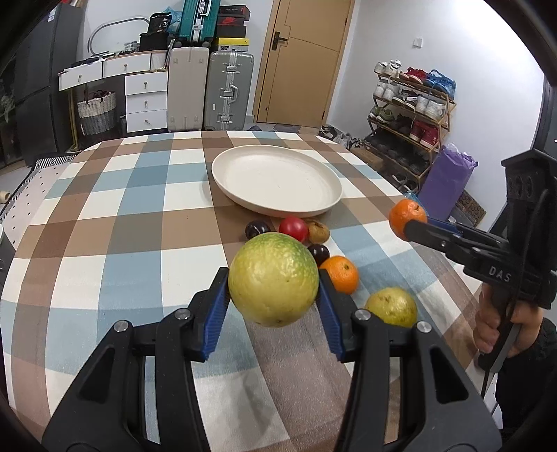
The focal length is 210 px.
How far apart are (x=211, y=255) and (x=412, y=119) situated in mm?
2142

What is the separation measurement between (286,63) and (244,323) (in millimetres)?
2749

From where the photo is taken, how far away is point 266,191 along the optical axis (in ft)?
1.230

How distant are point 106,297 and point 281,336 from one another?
19.4cm

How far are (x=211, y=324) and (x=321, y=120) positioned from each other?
124.78 inches

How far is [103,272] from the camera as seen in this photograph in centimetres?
19.1

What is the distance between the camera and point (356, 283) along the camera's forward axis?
0.218 metres

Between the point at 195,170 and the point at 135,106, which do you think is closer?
the point at 195,170

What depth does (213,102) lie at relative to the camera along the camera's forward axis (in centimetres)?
164.9

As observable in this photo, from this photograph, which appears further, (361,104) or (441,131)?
(361,104)

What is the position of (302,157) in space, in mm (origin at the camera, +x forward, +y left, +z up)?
(463, -67, 136)

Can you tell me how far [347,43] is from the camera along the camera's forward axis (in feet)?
6.676

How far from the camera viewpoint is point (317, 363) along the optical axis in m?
0.169

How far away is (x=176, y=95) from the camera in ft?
5.005

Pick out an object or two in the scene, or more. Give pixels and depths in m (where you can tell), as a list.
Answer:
- shoe rack (411, 115)
- yellow-green fruit (392, 306): 0.171 m
- cream plate (223, 174)
- red tomato (293, 228): 0.274 m
- brown fruit (319, 232): 0.282 m
- large yellow-green citrus (273, 279): 0.091 m

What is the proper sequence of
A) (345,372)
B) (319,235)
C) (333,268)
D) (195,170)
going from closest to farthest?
(345,372) → (333,268) → (319,235) → (195,170)

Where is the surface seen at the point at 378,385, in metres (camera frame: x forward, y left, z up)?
(0.041, -0.030, -0.047)

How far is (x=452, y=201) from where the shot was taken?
1268mm
